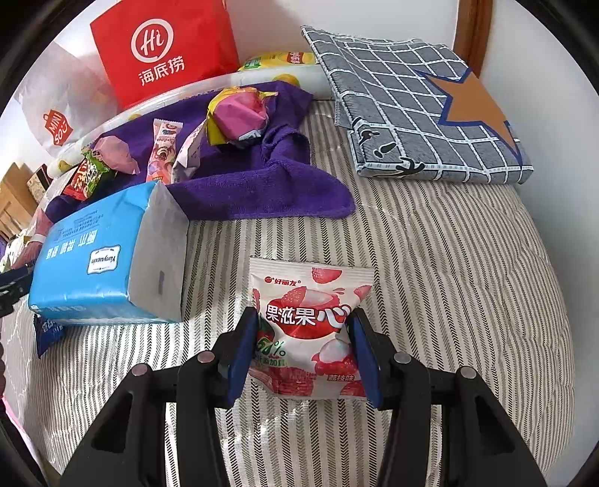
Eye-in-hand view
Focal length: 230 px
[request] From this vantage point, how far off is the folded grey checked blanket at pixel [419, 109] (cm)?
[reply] 20.0 cm
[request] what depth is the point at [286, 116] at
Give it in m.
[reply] 0.196 m
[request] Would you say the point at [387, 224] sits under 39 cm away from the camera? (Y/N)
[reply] Y
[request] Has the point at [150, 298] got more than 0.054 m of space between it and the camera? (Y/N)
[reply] Y
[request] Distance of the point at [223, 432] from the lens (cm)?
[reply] 9.8 cm
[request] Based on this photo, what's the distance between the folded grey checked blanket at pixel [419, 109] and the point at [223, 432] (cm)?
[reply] 33.7 cm
